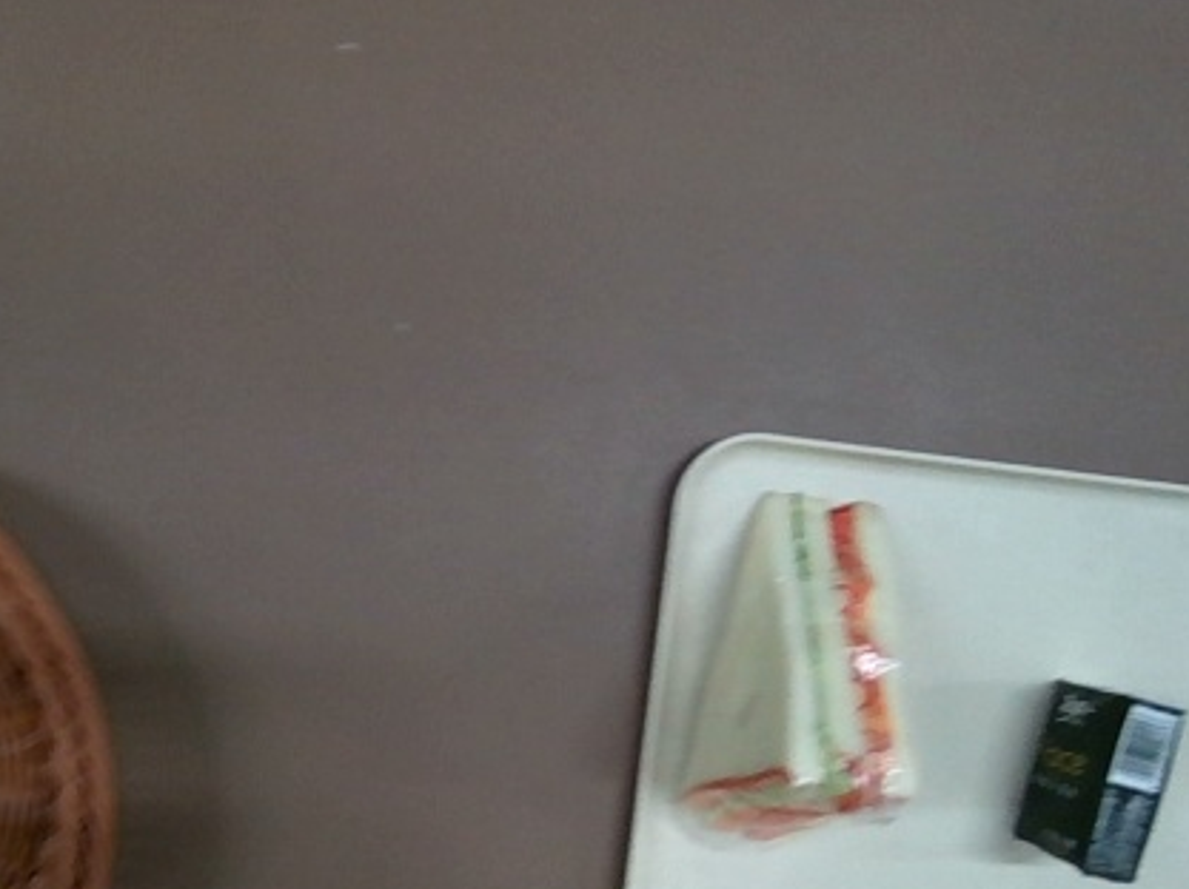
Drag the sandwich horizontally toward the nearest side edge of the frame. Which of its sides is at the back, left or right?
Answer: Left.
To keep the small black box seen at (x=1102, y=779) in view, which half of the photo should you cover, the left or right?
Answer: Left.
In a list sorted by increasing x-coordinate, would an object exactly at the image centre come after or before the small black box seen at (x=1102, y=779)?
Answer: Before.
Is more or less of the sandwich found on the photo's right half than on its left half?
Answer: More.
